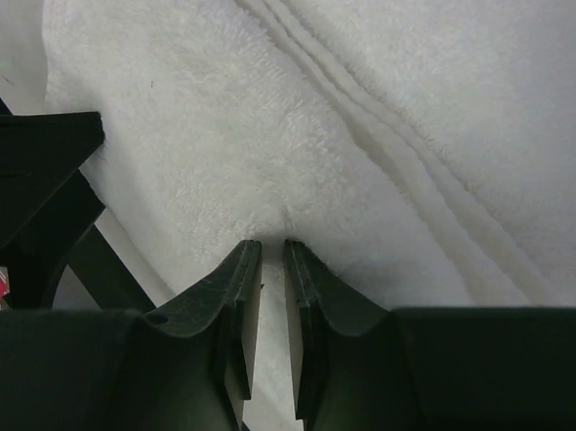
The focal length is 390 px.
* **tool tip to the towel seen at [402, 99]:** 7.2 cm
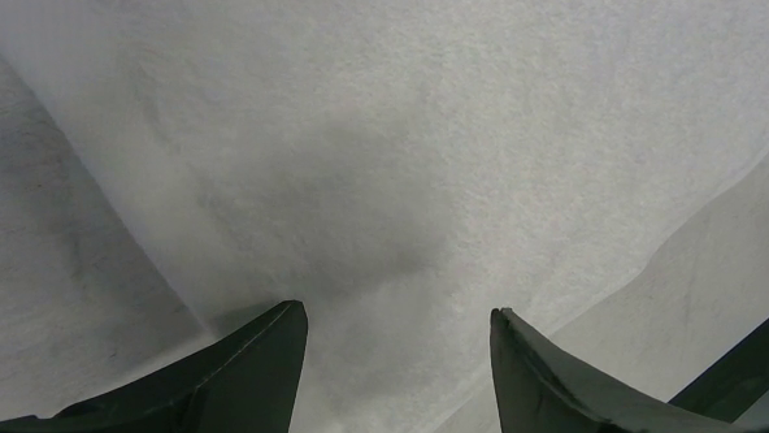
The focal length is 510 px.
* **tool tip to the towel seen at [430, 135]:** 5.7 cm
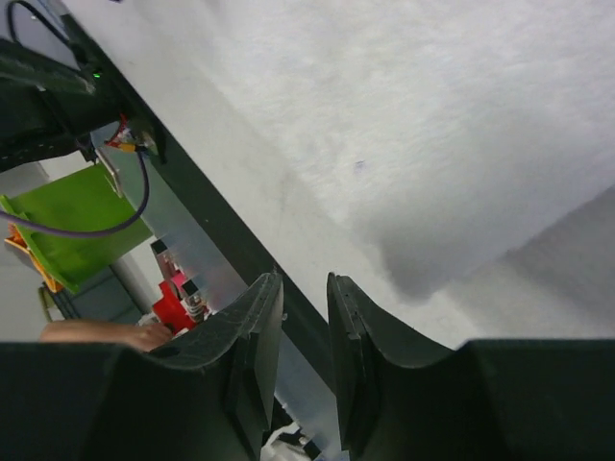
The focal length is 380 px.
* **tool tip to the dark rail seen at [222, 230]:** 28.4 cm
